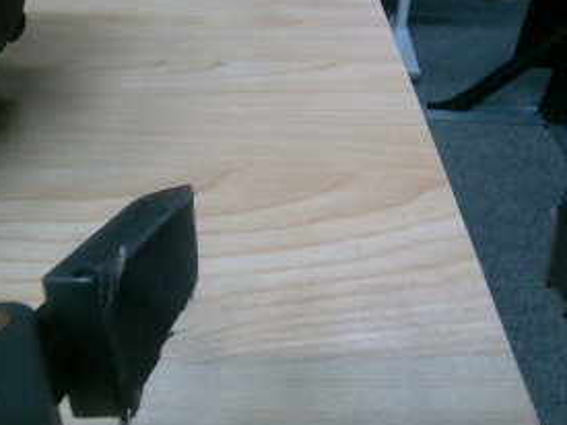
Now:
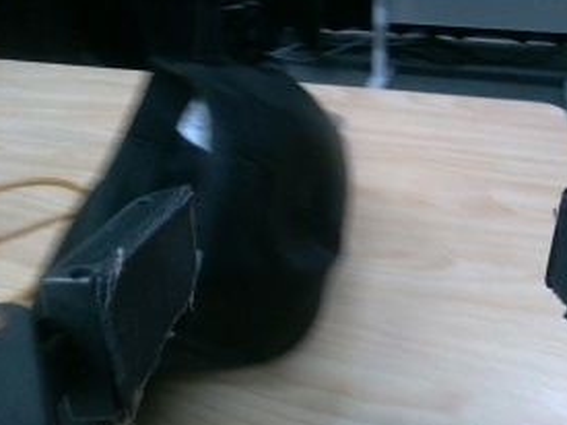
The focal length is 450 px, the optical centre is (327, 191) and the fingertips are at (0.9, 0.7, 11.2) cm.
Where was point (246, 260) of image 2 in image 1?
out of view
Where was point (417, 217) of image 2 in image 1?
[186, 33]
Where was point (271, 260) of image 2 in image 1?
out of view
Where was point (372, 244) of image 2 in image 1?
[122, 59]
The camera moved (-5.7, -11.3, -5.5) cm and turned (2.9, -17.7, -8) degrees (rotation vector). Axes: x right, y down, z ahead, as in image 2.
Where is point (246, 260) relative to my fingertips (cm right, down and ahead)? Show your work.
Same point in image 1: out of view, so can't triangulate
Depth ≈ 19.4 cm
Right of the camera = (x - centre x) * depth / focal length = (246 - 327) * 19.4 / 450 = -3.5 cm
Down from the camera = (y - centre y) * depth / focal length = (260 - 191) * 19.4 / 450 = 3.0 cm
From the fingertips = (right, down, depth) - fingertips = (-3.5, 3.0, 19.4) - (0.9, 0.7, 11.2) = (-4.4, 2.3, 8.2) cm
Between the fingers? no
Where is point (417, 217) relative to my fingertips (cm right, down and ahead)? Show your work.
Same point in image 1: (186, 33)
Lens distortion: small
With the camera's turn undone = (186, 33) rotated by (-2.9, 17.7, 8) degrees = (350, 56)
Disparity in y = 56 - 217 = -161 px
Pixels from centre = 56 - 191 = -135 px
Depth = (focal length * move down - pixels from centre * move ahead) / disparity = (450 * (-11.3) - (-135) * (-5.5)) / (-161) = (-5085 - 742.5) / (-161) = -5827.5 / (-161) = 36.2 cm
Right of the camera = (x - centre x) * depth / focal length = (417 - 327) * 36.2 / 450 = 7.2 cm
Down from the camera = (y - centre y) * depth / focal length = (217 - 191) * 36.2 / 450 = 2.1 cm
From the fingertips = (right, down, depth) - fingertips = (7.2, 2.1, 36.2) - (0.9, 0.7, 11.2) = (6.3, 1.4, 25.0) cm
Between the fingers? no
